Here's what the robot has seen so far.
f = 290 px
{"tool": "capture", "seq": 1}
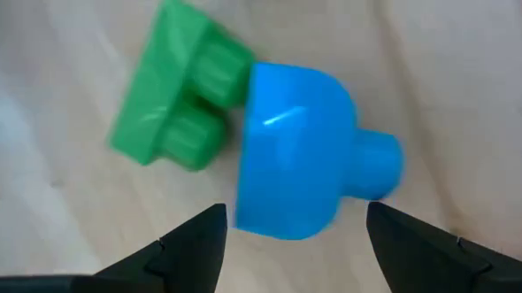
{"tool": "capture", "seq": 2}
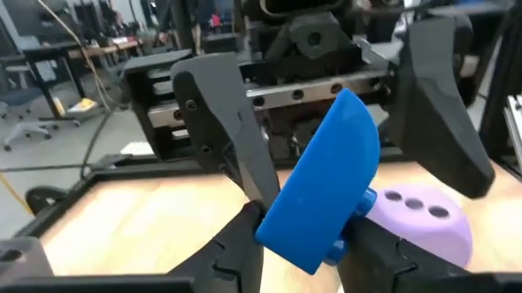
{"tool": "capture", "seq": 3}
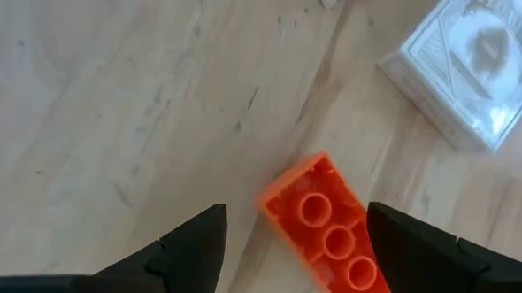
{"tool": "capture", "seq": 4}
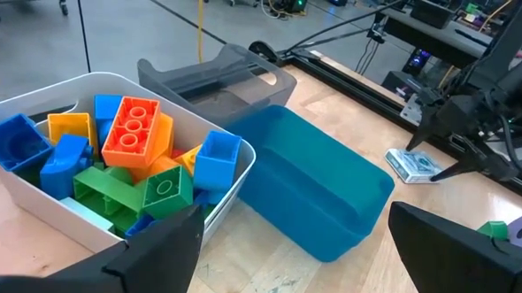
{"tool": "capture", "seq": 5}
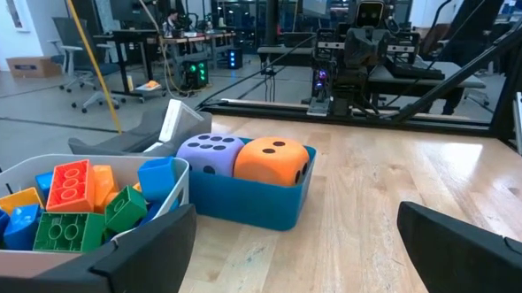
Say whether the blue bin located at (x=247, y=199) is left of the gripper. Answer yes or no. yes
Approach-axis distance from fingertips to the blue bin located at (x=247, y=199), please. 20.7cm
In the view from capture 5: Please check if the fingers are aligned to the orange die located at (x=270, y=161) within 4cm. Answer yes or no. no
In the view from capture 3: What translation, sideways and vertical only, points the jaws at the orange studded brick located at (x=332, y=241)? right: 1.4cm, then down: 1.1cm
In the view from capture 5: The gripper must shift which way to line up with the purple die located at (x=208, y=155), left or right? left
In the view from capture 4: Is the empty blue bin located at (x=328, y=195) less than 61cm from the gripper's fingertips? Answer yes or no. yes
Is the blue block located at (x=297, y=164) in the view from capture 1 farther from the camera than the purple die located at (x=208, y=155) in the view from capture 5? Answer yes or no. no
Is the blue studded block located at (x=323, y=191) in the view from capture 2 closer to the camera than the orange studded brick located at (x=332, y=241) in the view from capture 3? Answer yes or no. yes
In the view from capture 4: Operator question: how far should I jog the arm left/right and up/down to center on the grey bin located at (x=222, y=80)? left: 9.1cm, then up: 2.0cm
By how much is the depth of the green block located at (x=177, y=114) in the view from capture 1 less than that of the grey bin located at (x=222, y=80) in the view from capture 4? 37.5cm
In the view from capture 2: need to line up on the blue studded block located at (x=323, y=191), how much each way right: 0.6cm, then up: 2.0cm
